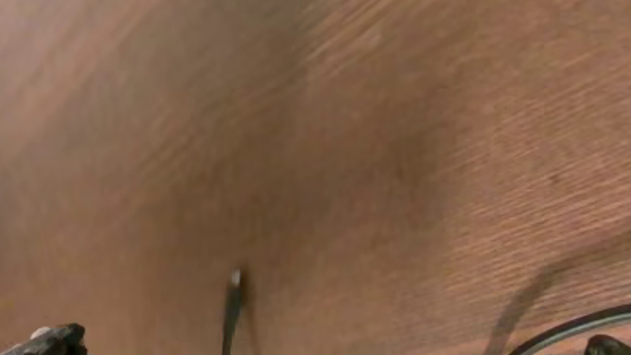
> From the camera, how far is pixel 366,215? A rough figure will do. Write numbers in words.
twenty-three centimetres
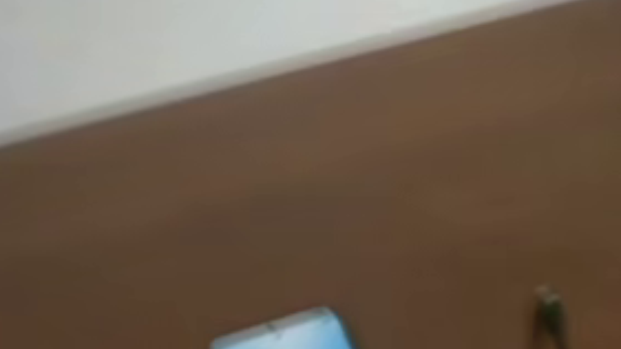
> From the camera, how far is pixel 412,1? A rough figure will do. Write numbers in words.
sixty-four centimetres
